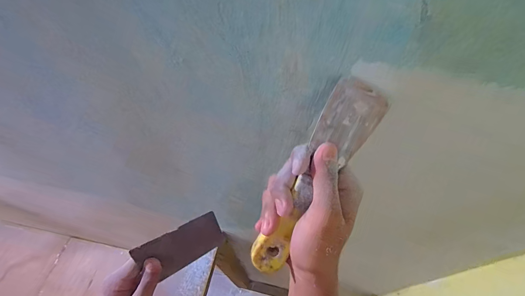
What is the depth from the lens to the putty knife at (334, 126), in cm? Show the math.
Edges: (370, 85), (251, 263)
Real span across the line of sight: about 18.5 cm
Span in the image = sqrt((370 - 251)^2 + (263 - 85)^2) = 214 px
Focal length: about 280 px
Depth = focal length * real span / span in the image = 280 * 18.5 / 214 = 24.2 cm
